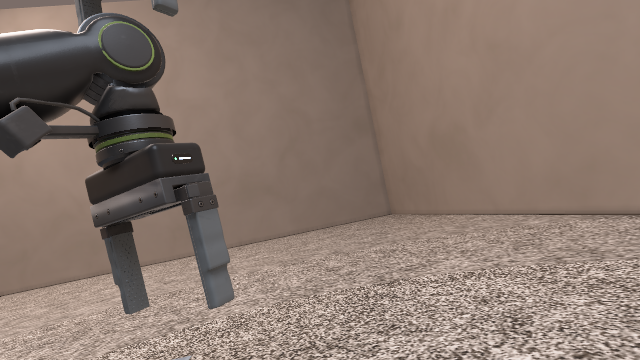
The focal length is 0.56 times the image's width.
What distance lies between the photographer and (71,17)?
10.220 feet

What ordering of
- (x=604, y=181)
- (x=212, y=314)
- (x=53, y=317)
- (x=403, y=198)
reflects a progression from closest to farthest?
(x=212, y=314) → (x=604, y=181) → (x=53, y=317) → (x=403, y=198)

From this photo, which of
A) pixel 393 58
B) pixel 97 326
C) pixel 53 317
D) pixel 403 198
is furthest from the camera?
pixel 403 198

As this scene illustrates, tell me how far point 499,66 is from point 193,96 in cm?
247.6

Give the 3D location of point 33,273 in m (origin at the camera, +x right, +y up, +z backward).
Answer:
(-2.257, -0.736, -2.891)

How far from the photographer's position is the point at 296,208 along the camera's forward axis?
3353mm

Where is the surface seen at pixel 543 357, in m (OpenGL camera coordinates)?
(0.310, -0.246, -0.509)

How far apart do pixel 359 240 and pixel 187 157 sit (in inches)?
73.61

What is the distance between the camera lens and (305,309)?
95.3 centimetres

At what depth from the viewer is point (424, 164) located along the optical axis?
2.749m

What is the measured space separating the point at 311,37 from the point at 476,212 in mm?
2282

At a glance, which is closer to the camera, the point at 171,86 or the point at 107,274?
the point at 107,274

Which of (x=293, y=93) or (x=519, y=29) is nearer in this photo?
(x=519, y=29)

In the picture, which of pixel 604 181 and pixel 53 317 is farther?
pixel 53 317

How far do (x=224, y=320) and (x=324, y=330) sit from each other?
0.353 m

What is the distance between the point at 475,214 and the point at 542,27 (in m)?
1.105

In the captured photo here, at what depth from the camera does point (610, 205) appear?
1.412 metres

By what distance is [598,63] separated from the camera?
1.362 m

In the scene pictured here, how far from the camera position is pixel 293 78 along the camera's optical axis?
3.458 meters

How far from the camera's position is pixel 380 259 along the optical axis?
1.425 m

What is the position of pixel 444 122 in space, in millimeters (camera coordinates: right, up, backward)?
(814, 376, -2399)

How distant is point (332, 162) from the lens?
346.0 cm

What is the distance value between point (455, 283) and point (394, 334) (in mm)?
319
